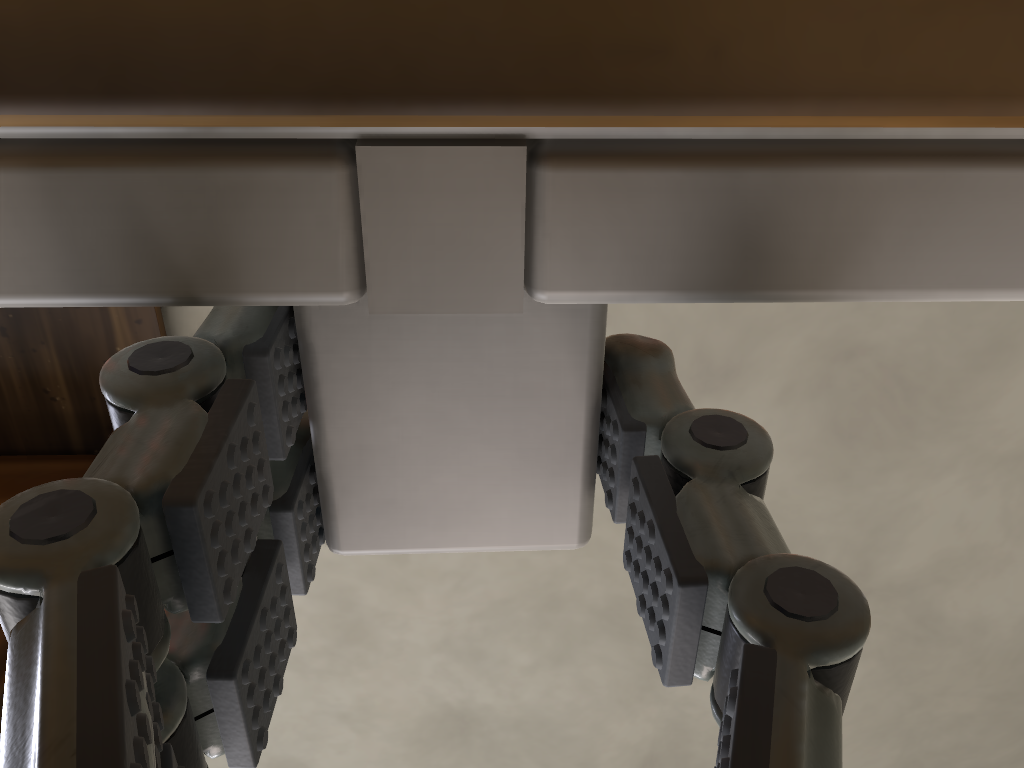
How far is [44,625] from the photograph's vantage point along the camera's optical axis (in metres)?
0.079

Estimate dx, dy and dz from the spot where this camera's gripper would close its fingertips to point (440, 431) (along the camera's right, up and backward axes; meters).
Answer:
(-0.002, -0.002, 0.012)

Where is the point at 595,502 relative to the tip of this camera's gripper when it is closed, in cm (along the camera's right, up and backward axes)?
(8.7, -10.6, -71.5)

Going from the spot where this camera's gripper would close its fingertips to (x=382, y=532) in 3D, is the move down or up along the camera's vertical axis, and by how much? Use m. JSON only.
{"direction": "down", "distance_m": 0.019}

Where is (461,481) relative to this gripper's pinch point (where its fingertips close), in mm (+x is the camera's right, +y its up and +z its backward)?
(1, -10, 7)

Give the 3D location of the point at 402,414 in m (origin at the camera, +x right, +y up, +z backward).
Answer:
(-0.016, -0.004, -0.132)

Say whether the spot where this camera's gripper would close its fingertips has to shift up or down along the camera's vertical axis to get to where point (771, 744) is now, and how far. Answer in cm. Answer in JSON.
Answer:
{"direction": "down", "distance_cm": 2.8}

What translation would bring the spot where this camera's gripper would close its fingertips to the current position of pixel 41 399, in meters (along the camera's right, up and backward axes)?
(-0.369, -0.008, -0.593)

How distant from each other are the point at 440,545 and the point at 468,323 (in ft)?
0.132

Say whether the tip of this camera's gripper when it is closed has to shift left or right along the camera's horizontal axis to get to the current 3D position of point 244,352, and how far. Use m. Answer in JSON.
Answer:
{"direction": "left", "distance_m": 0.026}

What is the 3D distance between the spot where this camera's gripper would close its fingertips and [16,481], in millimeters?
712

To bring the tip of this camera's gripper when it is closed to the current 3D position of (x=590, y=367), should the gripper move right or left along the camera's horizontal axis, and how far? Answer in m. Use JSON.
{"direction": "right", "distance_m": 0.020}

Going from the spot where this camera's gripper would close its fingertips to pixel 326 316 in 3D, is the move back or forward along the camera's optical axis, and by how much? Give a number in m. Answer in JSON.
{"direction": "back", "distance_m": 0.023}

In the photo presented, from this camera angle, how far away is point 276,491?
0.134 meters

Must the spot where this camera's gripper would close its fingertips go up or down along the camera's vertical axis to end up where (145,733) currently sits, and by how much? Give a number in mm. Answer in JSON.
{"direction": "down", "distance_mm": 25}

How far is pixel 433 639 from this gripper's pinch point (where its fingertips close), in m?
0.851

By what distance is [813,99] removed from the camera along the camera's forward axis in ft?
0.200

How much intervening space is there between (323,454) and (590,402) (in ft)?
0.131

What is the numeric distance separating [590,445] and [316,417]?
40 mm

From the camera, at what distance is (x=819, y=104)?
0.201 feet
